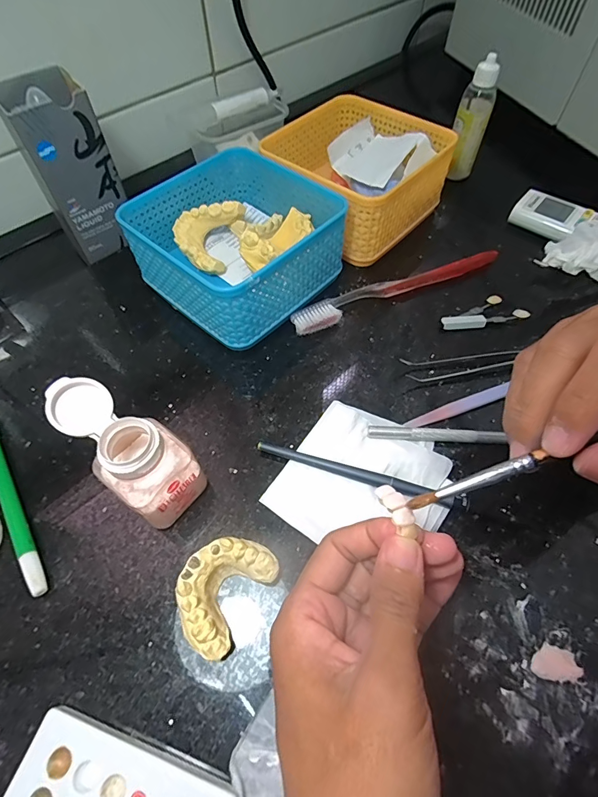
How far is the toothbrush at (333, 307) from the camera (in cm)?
32.9
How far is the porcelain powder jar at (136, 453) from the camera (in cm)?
22.0
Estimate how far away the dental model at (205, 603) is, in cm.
20.8
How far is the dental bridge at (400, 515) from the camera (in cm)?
17.6
